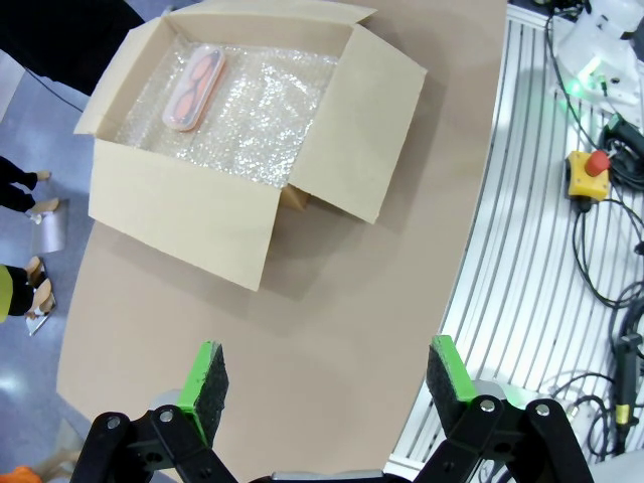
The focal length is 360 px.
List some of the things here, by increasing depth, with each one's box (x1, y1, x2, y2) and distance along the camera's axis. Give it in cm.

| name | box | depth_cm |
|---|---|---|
| cardboard box | [75, 0, 426, 290] | 43.9 |
| bubble wrap | [115, 36, 338, 188] | 53.5 |

